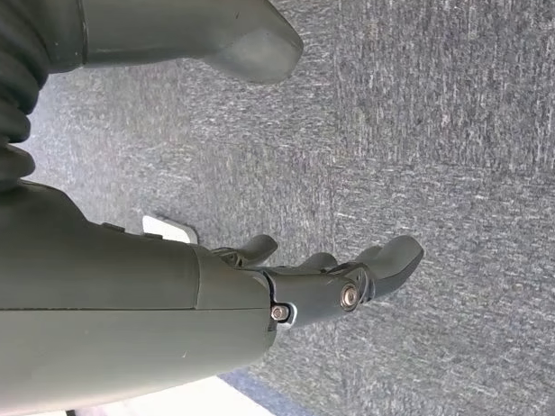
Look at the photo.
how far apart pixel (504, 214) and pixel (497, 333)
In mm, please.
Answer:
About 171mm.
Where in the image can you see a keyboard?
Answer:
There isn't a keyboard in this view.
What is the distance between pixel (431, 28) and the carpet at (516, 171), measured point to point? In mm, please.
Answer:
About 210mm.
